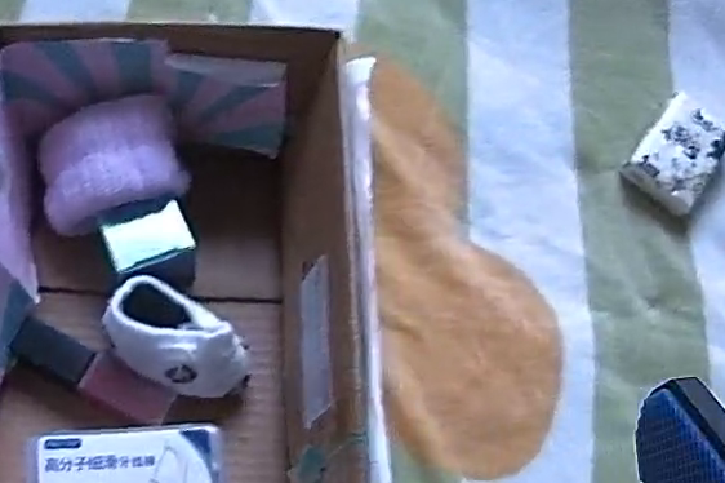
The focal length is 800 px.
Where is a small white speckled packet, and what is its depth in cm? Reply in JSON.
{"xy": [679, 154], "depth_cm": 42.2}
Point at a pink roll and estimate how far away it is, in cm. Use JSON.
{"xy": [109, 154], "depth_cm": 36.3}
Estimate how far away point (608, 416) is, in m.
0.368
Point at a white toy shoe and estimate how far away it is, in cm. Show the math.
Pixel: (179, 348)
Edge pixels: (153, 381), (198, 304)
Size in the image = sqrt((198 - 153)**2 + (381 - 304)**2) = 89 px
Physical size ~ 4.0 cm
Distance from the camera = focal length * physical size / size in the image = 800 * 4.0 / 89 = 36.0 cm
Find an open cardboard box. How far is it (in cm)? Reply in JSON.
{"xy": [334, 270], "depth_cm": 30.5}
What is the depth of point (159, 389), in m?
0.350
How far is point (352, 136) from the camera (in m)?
0.325
